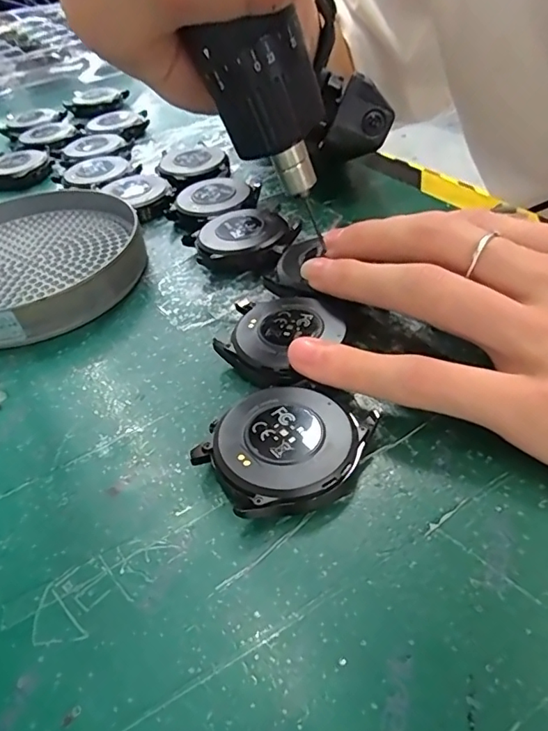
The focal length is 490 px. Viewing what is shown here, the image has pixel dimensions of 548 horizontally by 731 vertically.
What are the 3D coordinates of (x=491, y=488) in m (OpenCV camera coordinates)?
(0.062, 0.036, 0.144)

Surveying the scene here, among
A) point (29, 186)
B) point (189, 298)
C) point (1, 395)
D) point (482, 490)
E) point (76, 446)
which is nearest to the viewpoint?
point (482, 490)

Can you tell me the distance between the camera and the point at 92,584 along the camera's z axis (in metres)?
0.13

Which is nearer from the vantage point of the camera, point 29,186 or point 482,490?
point 482,490

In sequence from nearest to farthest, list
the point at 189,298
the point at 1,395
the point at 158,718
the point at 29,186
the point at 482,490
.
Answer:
the point at 158,718
the point at 482,490
the point at 1,395
the point at 189,298
the point at 29,186

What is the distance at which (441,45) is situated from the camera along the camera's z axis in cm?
35.6

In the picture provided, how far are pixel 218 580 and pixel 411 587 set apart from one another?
0.164 ft

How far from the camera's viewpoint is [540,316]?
0.494 ft

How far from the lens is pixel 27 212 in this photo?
0.28 m

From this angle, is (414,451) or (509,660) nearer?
(509,660)

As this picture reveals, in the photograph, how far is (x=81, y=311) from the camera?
0.21 m

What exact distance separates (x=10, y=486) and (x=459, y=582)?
13.9cm

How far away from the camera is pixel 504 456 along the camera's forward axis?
151mm

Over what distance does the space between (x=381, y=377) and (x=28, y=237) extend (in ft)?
0.71

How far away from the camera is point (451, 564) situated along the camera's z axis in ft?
0.42

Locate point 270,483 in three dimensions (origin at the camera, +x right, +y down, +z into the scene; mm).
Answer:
(-1, 34, 138)

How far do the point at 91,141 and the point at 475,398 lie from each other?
333mm

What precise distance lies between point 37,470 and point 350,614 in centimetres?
11.0

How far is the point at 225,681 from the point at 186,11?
173 mm

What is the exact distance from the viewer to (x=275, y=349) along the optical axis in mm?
182

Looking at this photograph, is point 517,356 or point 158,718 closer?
point 158,718

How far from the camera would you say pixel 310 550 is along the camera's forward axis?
0.433 feet

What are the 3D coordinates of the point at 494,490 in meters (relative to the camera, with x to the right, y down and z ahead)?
(0.063, 0.037, 0.143)
